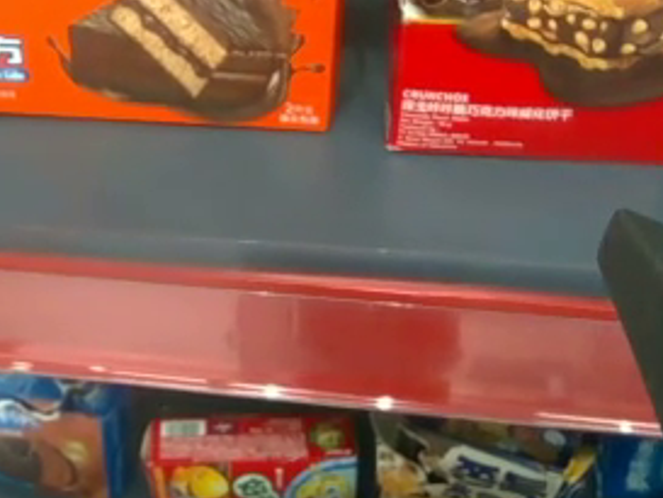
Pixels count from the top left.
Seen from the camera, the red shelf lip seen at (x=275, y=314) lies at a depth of 9.6 inches.
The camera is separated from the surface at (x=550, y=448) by 20.1 inches.
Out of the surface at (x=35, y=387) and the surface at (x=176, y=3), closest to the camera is the surface at (x=176, y=3).
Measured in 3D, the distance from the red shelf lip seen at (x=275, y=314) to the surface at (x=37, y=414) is 15.4 inches.
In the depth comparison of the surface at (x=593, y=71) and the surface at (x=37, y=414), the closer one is the surface at (x=593, y=71).
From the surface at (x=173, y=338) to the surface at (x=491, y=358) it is 3.8 inches.
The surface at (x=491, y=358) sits 9.7 inches from the camera.
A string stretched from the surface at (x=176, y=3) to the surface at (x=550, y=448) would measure 14.7 inches.
